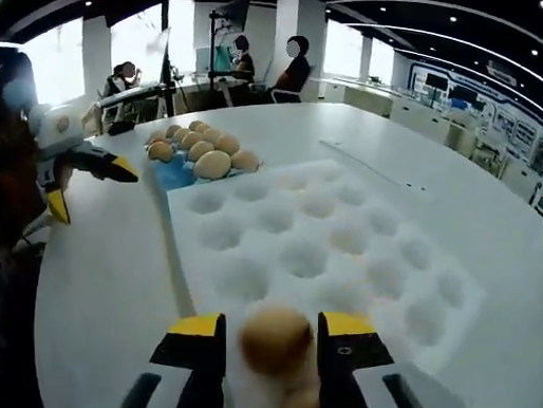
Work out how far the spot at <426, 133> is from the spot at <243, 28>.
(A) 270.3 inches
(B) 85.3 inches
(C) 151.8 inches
B
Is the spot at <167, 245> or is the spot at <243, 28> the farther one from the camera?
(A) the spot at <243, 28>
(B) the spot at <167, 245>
A
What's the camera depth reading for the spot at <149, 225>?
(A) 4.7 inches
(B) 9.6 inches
B
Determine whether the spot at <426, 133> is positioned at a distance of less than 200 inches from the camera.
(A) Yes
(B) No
A
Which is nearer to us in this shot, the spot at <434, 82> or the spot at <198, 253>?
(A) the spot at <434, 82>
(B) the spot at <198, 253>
B
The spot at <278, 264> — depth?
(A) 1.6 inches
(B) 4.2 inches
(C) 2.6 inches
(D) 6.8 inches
D
